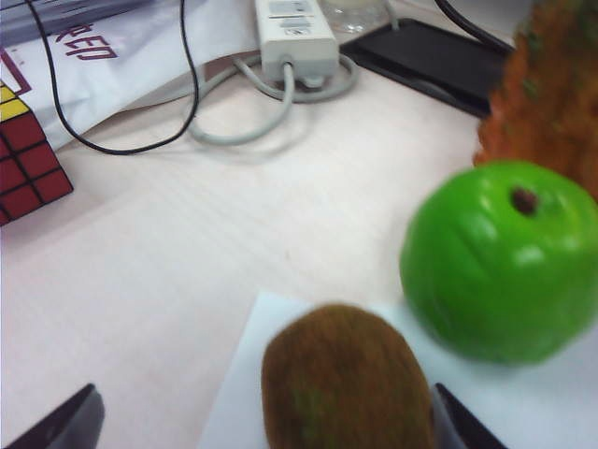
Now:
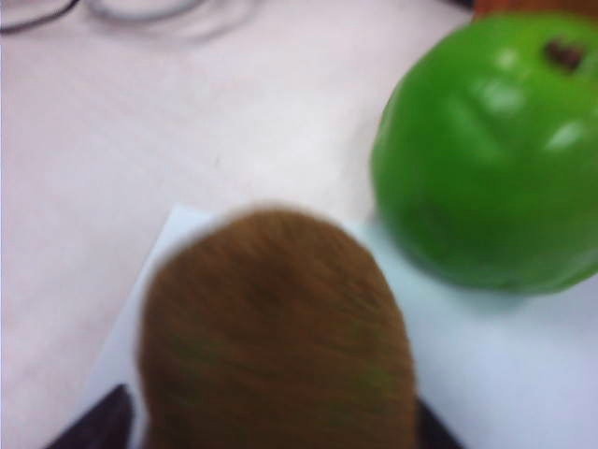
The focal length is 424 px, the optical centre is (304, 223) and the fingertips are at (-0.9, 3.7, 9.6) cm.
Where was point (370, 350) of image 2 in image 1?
[410, 399]
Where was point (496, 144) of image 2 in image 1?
[479, 263]
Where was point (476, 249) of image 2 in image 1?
[472, 332]
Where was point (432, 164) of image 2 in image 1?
[438, 273]
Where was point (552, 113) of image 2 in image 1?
[516, 241]
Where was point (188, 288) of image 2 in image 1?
[293, 359]
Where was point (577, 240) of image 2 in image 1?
[540, 327]
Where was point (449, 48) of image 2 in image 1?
[449, 191]
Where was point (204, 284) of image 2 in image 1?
[303, 357]
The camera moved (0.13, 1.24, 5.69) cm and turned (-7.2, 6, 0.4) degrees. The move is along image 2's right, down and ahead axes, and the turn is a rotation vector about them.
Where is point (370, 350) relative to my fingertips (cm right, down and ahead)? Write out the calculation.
Match in image 1: (410, 399)
Lens distortion: small
Corrected for the turn = (410, 399) rotated by (7.2, -6, -0.4) degrees = (361, 336)
Disparity in y = 336 - 350 = -14 px
Pixels from centre = 336 - 223 = 113 px
Depth = (focal length × move down - pixels from centre × move ahead) / disparity = (424 × 1.24 - 113 × 5.69) / (-14) = (525.76 - 642.97) / (-14) = -117.21 / (-14) = 8.4 cm
Right of the camera = (x - centre x) × depth / focal length = (370 - 304) × 8.4 / 424 = 1.3 cm
Down from the camera = (y - centre y) × depth / focal length = (350 - 223) × 8.4 / 424 = 2.5 cm
From the fingertips = (right, down, depth) - fingertips = (1.3, 2.5, 8.4) - (-0.9, 3.7, 9.6) = (2.2, -1.2, -1.2) cm
Between the fingers? maybe
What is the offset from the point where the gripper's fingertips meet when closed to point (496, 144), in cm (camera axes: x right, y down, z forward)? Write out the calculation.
Match in image 1: (479, 263)
Lens distortion: small
Corrected for the turn = (479, 263) rotated by (7.2, -6, -0.4) degrees = (429, 208)
Disparity in x = 429 - 496 = -67 px
Pixels from centre = 429 - 304 = 125 px
Depth = (focal length × move right - pixels from centre × move ahead) / disparity = (424 × 0.13 - 125 × 5.69) / (-67) = (55.12 - 711.25) / (-67) = -656.13 / (-67) = 9.8 cm
Right of the camera = (x - centre x) × depth / focal length = (496 - 304) × 9.8 / 424 = 4.4 cm
Down from the camera = (y - centre y) × depth / focal length = (144 - 223) × 9.8 / 424 = -1.8 cm
From the fingertips = (right, down, depth) - fingertips = (4.4, -1.8, 9.8) - (-0.9, 3.7, 9.6) = (5.3, -5.5, 0.2) cm
Between the fingers? no
